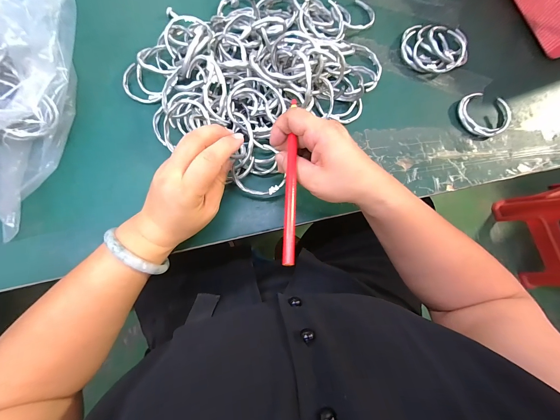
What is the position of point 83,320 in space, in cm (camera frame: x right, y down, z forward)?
(-17.2, 9.7, 21.2)

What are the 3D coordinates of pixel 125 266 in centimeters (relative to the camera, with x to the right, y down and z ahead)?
(-14.3, 5.3, 22.6)

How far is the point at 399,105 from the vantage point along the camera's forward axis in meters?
0.34

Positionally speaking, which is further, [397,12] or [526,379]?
[397,12]

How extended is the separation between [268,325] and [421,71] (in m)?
0.38

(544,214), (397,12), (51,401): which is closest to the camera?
(51,401)

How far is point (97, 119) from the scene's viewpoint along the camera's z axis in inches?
12.37

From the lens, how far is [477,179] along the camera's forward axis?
0.33 meters

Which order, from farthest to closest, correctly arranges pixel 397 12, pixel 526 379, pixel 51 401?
pixel 397 12 → pixel 51 401 → pixel 526 379

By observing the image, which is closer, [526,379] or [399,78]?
[526,379]

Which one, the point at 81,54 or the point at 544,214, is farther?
the point at 544,214

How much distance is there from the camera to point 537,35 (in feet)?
1.14

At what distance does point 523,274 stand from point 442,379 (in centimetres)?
141.7

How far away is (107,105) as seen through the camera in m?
0.32

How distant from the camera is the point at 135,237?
0.23m

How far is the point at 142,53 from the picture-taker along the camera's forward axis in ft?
1.03

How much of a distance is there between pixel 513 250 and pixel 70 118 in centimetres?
158.7

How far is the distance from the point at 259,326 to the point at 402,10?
0.47m

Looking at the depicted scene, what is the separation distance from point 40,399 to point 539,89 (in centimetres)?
66.9

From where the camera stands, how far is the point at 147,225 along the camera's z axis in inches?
9.03

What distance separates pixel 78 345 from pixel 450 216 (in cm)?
126.6

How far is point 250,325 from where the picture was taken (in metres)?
0.22

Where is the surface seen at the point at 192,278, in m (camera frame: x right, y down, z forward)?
(-0.150, 0.117, 0.414)
